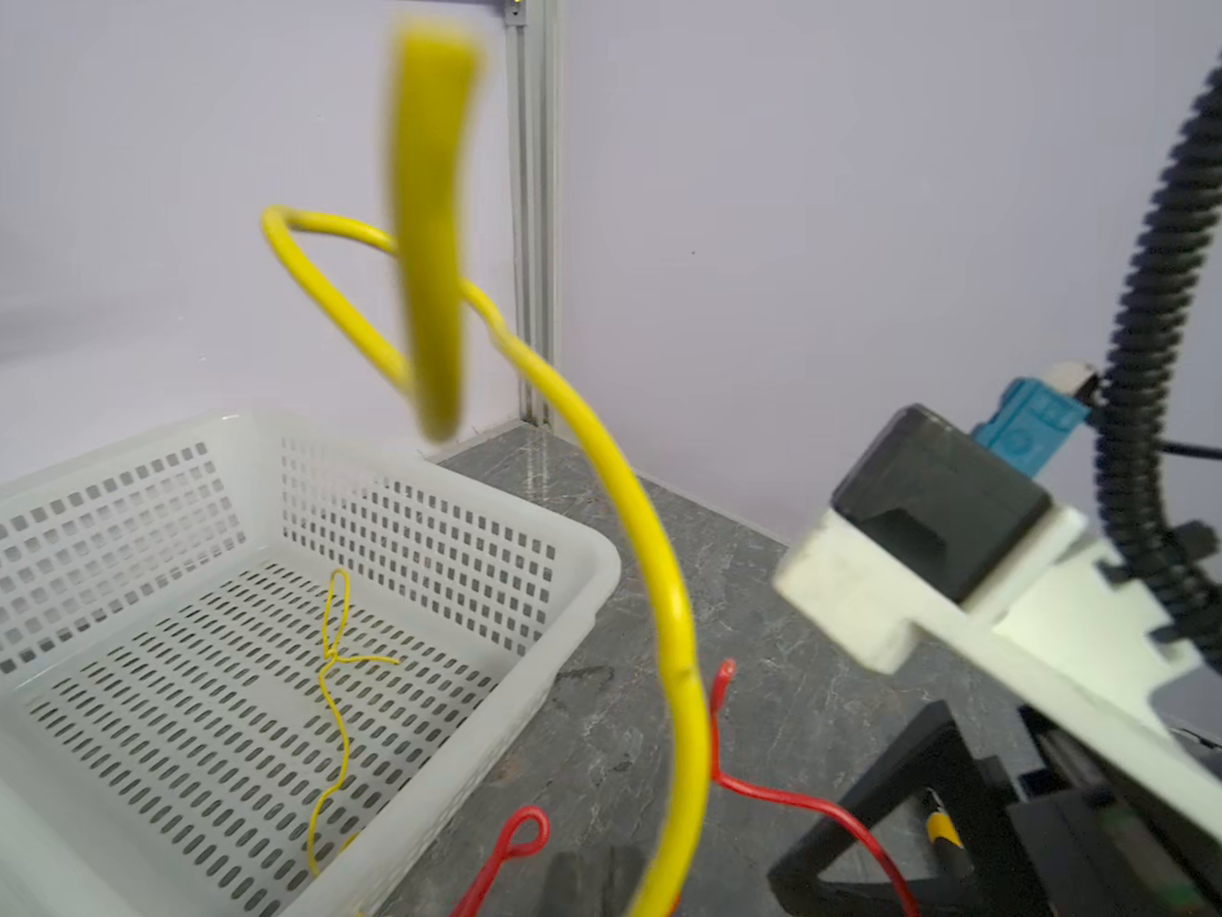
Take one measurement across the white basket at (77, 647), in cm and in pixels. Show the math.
True size ~ 28.8 cm
Opposite edges: (4, 858), (344, 442)
Size in the image = sqrt((344 - 4)**2 + (858 - 442)**2) = 537 px
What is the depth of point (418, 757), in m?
0.349
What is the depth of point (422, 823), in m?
0.216
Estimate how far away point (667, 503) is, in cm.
58.2
